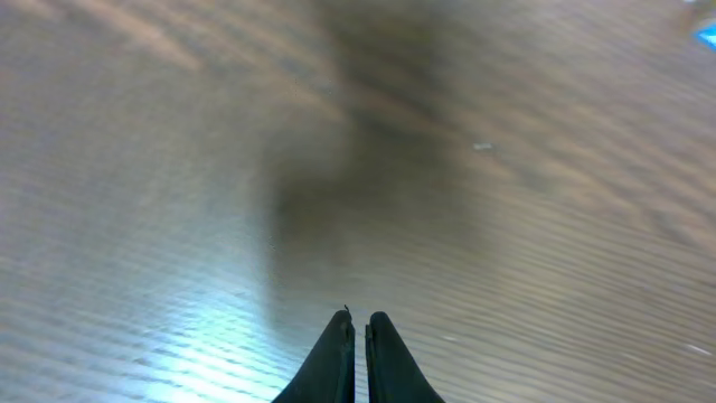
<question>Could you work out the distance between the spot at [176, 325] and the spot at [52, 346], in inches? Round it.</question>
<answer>2in or so.</answer>
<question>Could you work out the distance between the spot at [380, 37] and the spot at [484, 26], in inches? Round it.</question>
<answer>2in or so.</answer>
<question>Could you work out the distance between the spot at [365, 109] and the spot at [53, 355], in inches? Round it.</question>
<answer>7in or so.</answer>
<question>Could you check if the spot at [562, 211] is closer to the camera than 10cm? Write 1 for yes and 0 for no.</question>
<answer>0</answer>
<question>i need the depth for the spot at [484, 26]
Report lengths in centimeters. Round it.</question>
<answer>19cm, roughly.</answer>
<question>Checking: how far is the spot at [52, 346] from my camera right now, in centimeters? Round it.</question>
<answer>I'd estimate 15cm.</answer>
